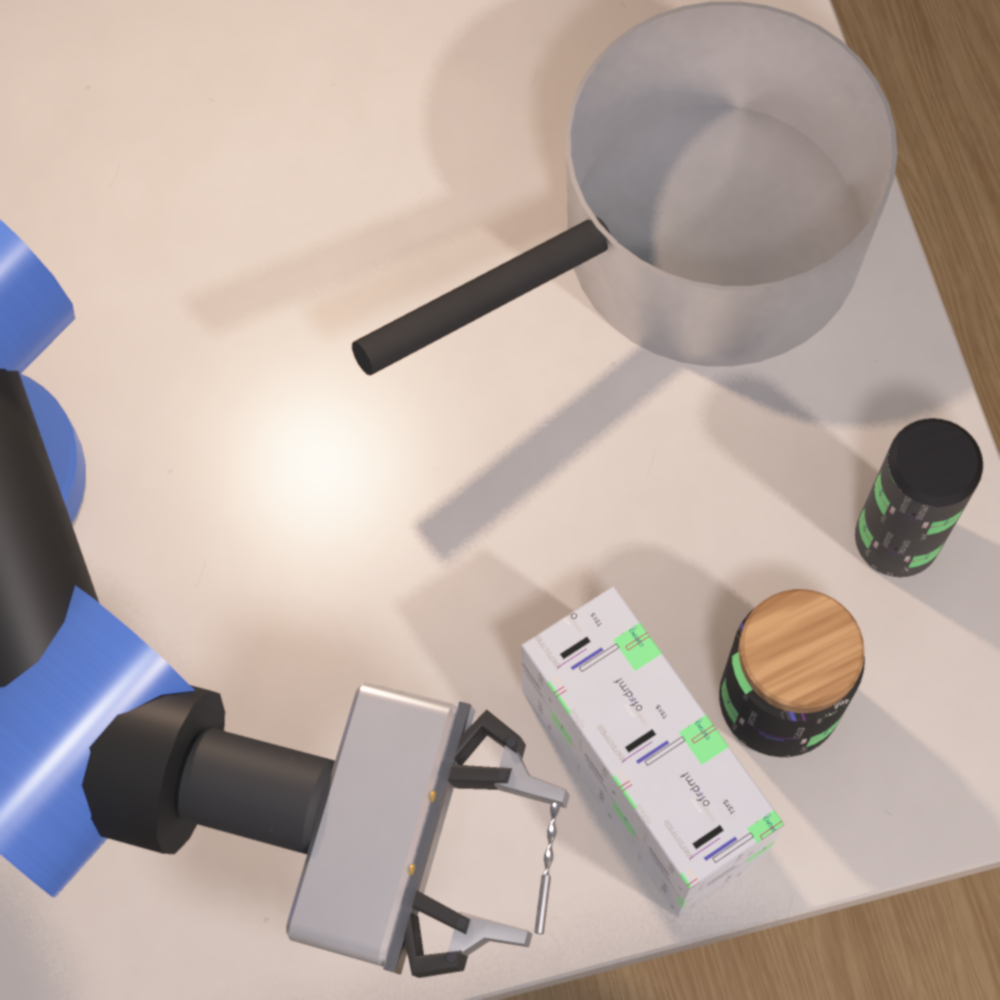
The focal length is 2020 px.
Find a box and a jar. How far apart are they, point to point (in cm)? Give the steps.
Box: pixel (647, 751), depth: about 110.4 cm
Jar: pixel (791, 672), depth: about 110.2 cm
Gap in the image plane: about 9.0 cm
Depth gap = 110.4 - 110.2 = 0.2 cm
Straight-line distance = sqrt(gap in the image plane^2 + depth gap^2) = sqrt(9.0^2 + 0.2^2) = 9.0 cm
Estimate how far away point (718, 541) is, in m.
1.249
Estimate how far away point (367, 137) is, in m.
1.353
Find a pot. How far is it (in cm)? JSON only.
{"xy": [702, 191], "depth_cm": 133.0}
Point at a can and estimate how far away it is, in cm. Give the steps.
Pixel: (918, 496)
Edges: (876, 477), (958, 518)
Apparent size = sqrt((958 - 876)^2 + (518 - 477)^2) = 92 px
Actual size: about 5.1 cm
Distance = focal length * actual size / apparent size = 2020 * 5.1 / 92 = 112.0 cm
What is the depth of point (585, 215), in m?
1.207
